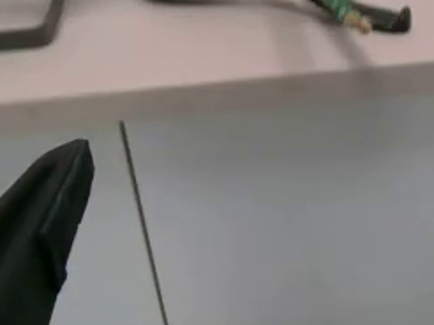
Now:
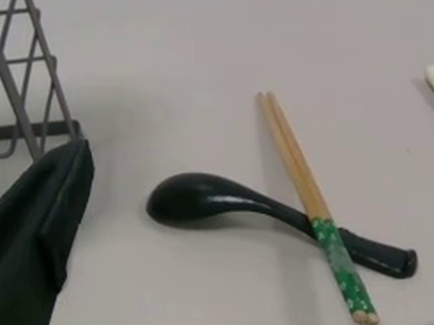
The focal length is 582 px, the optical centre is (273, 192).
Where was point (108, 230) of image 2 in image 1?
[100, 6]
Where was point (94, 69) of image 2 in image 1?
out of view
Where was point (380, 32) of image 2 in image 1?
out of view
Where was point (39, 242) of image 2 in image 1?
on the gripper
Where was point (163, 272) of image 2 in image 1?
[154, 31]
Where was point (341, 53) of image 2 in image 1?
out of view
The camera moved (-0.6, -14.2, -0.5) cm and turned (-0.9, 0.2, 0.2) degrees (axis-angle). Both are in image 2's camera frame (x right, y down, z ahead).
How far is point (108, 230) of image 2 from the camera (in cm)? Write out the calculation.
Same point in image 1: (100, 6)
Lens distortion: small
Without the rotation = (100, 6) rotated by (0.9, -0.2, -0.2) degrees = (96, -4)
Parallax in y = -4 - 230 = -234 px
Pixels from centre = -4 - 192 = -196 px
Depth = (focal length · move down - pixels from centre · move ahead) / parallax = (582 · (-14.2) - (-196) · (-0.5)) / (-234) = (-8264.4 - 98) / (-234) = -8362.4 / (-234) = 35.7 cm
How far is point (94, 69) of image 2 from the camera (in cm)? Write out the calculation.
Same point in image 1: out of view, so can't triangulate
Depth ≈ 49.8 cm
